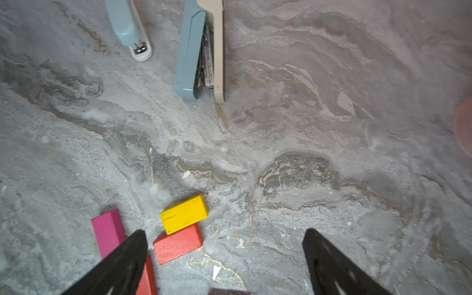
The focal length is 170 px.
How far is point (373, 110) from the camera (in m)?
0.244
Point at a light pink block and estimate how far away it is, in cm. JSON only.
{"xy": [107, 224], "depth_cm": 21.9}
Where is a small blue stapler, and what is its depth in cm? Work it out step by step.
Position in the image: (199, 70)
Opposite edges: (178, 51), (223, 51)
Apparent size = 223 - 178 = 45 px
Actual size ~ 5.9 cm
Distance from the camera = focal length * actual size / apparent size = 170 * 5.9 / 45 = 22.3 cm
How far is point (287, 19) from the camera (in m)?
0.253
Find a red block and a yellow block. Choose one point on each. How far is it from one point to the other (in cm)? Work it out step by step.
Red block: pixel (177, 244), depth ~ 21.7 cm
Yellow block: pixel (189, 212), depth ~ 21.9 cm
Offset across the image ~ 4.1 cm
Depth offset = 21.9 - 21.7 = 0.2 cm
Total distance = sqrt(offset across the image**2 + depth offset**2) = sqrt(4.1**2 + 0.2**2) = 4.1 cm
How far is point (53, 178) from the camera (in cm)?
23.7
